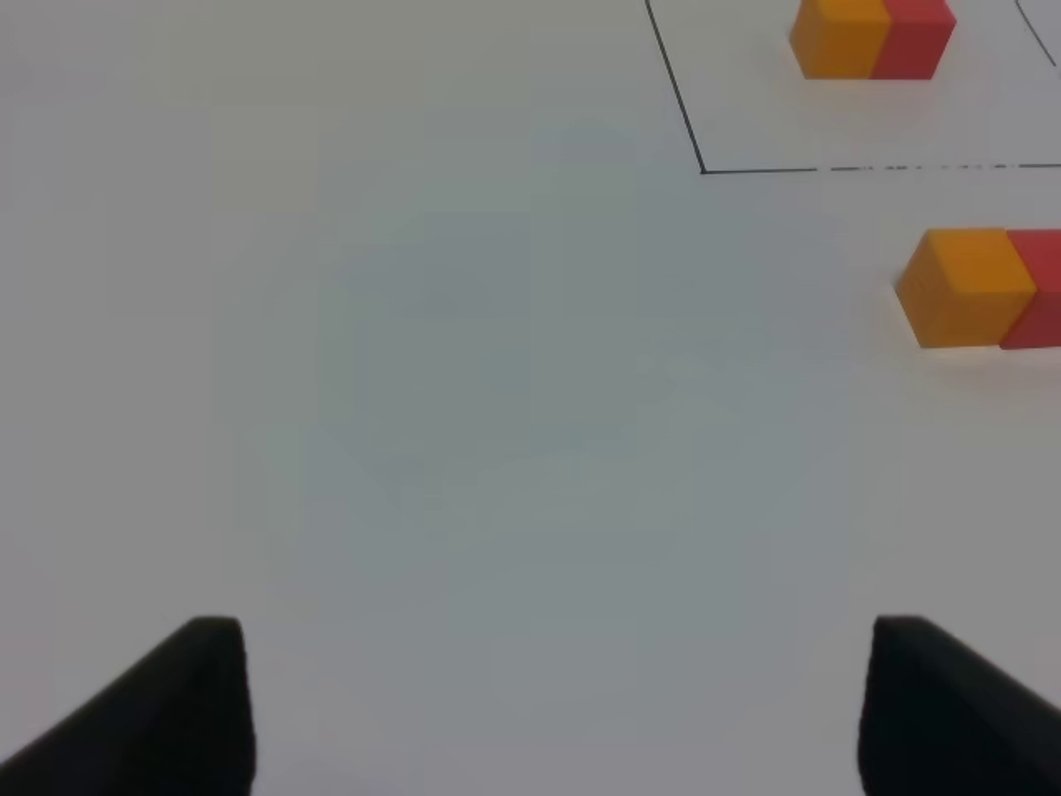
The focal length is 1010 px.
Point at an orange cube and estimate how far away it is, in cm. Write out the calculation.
Location: (965, 287)
Edges: (897, 288), (1035, 288)
Size in the image = 1035 - 897 = 138 px
Physical size ~ 5.1 cm
Depth = focal length * physical size / size in the image = 1010 * 5.1 / 138 = 37.3 cm
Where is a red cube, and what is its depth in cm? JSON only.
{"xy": [1045, 287], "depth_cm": 36.8}
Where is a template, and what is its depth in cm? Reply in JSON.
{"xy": [872, 35], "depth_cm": 48.8}
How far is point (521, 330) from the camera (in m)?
0.38
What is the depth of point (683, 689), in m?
0.29
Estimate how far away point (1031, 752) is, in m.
0.09
